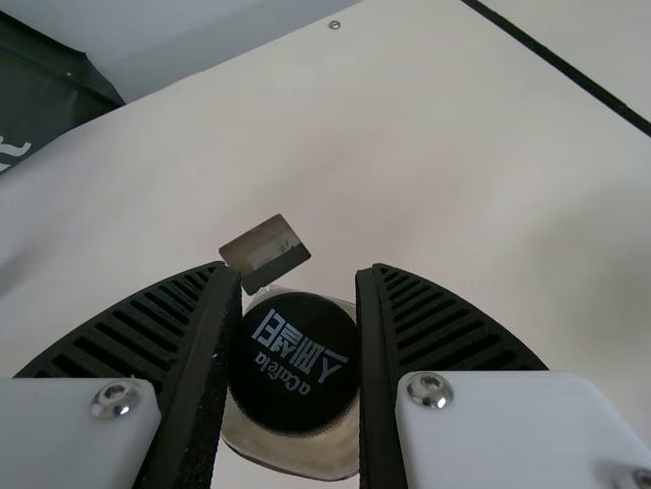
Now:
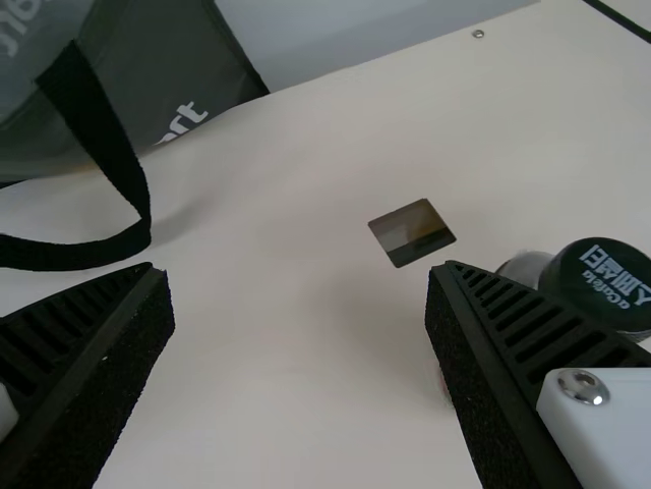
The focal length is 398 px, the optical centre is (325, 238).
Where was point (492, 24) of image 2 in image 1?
[351, 12]
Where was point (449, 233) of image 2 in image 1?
[305, 251]
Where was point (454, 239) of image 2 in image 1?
[308, 257]
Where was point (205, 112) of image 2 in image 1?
[27, 143]
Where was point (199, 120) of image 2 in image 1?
[22, 153]
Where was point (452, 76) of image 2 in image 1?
[309, 74]
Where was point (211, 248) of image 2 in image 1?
[44, 301]
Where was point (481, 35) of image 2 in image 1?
[338, 26]
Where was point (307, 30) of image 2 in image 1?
[167, 25]
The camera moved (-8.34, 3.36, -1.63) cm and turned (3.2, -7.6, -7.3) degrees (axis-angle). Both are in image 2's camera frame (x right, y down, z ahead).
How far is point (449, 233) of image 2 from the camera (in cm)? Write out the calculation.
Same point in image 1: (305, 251)
Lens distortion: small
Without the rotation = (305, 251) rotated by (-3.2, 7.6, 7.3) degrees = (355, 274)
Disparity in x = 355 - 449 = -94 px
Pixels from centre = 355 - 325 = 30 px
Depth = (focal length * move right - pixels from centre * move ahead) / disparity = (398 * (-8.34) - 30 * (-1.63)) / (-94) = (-3319.32 - (-48.9)) / (-94) = -3270.42 / (-94) = 34.8 cm
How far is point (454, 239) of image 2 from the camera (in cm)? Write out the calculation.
Same point in image 1: (308, 257)
Lens distortion: small
Without the rotation = (308, 257) rotated by (-3.2, 7.6, 7.3) degrees = (357, 280)
Disparity in x = 357 - 454 = -97 px
Pixels from centre = 357 - 325 = 32 px
Depth = (focal length * move right - pixels from centre * move ahead) / disparity = (398 * (-8.34) - 32 * (-1.63)) / (-97) = (-3319.32 - (-52.16)) / (-97) = -3267.16 / (-97) = 33.7 cm
